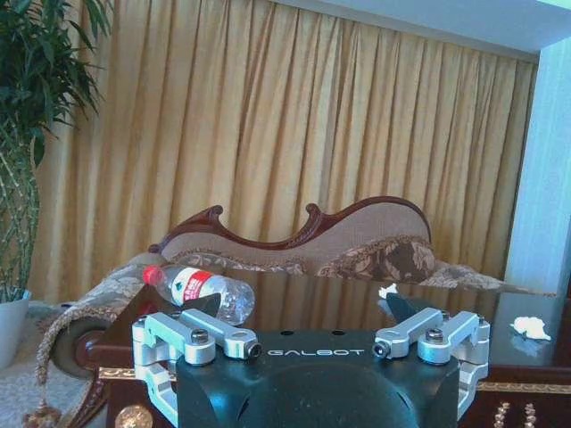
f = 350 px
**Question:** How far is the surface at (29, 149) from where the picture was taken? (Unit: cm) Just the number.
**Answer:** 178.3

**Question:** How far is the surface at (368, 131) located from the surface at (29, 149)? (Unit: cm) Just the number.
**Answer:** 220.0

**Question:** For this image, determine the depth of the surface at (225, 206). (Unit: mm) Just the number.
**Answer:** 2496

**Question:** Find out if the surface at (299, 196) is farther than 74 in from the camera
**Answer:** Yes

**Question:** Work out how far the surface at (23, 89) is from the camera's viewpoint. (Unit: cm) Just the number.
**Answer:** 158.9

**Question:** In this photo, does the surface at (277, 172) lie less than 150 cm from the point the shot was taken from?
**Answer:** No

